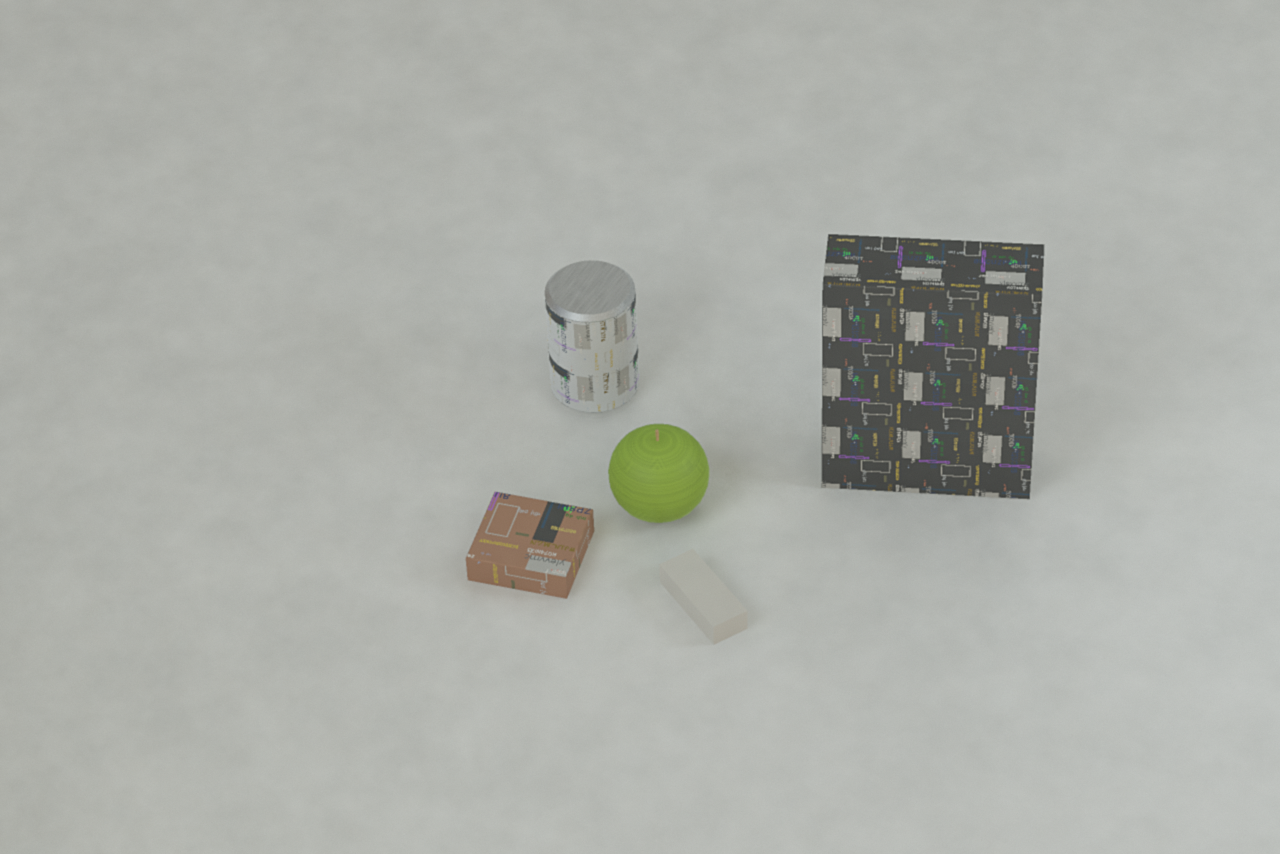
which nearer point column 607, row 107 vs the box at column 530, row 545 ... the box at column 530, row 545
measured distance the box at column 530, row 545 to point column 607, row 107 ... 2 ft
distance point column 731, row 158 to the can at column 592, row 336 ... 1 ft
the can at column 592, row 336 camera distance ... 10 ft
real distance point column 591, row 118 to point column 13, row 498 ... 2 ft
farther from viewpoint point column 474, row 557 vs point column 591, row 118 ... point column 591, row 118
